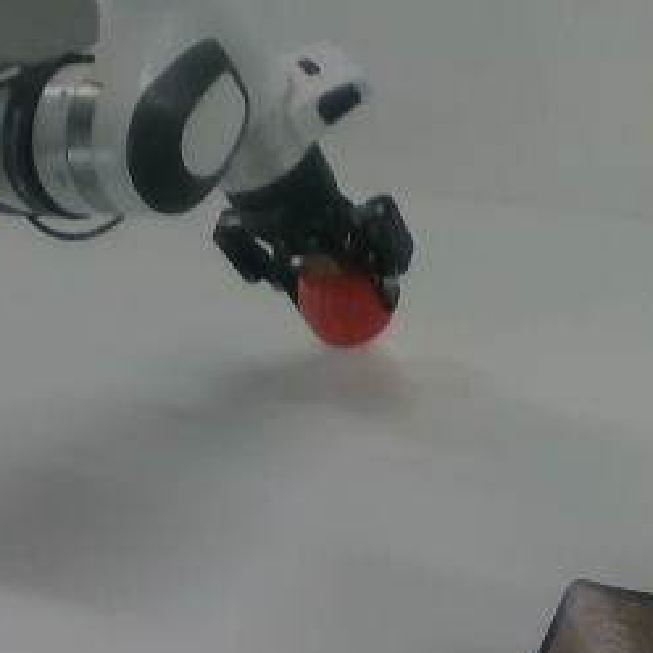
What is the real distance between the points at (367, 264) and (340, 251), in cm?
2.4
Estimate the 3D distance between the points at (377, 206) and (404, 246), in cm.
5.0
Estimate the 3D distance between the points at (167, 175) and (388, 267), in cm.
25.4
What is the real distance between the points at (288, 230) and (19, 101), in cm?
22.0
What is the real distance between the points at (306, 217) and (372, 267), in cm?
7.7
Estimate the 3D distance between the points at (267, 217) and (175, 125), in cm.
17.6
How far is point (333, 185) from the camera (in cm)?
112.1
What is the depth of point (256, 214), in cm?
110.2
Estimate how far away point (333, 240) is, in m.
1.14
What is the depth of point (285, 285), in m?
1.21
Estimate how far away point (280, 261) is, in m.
1.17
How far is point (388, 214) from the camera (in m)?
1.13
